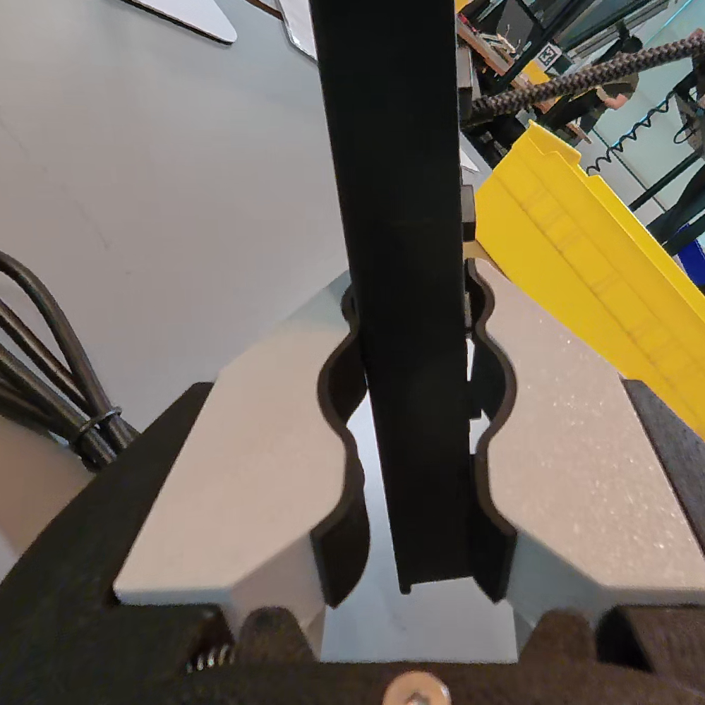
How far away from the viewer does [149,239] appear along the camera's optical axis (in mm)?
220

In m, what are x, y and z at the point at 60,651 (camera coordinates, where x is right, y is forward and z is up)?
(-0.029, 0.064, -0.030)

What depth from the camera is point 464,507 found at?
0.395 ft

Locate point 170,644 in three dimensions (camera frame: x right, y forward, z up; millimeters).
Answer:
(-18, 63, -30)

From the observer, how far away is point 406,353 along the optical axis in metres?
0.105

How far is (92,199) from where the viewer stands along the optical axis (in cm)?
21.3

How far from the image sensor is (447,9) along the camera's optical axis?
0.075 meters

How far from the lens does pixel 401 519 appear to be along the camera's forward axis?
0.404 ft

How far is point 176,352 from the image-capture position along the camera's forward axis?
0.639 feet

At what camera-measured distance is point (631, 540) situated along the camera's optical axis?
6.6 cm

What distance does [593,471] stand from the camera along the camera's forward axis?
75 millimetres
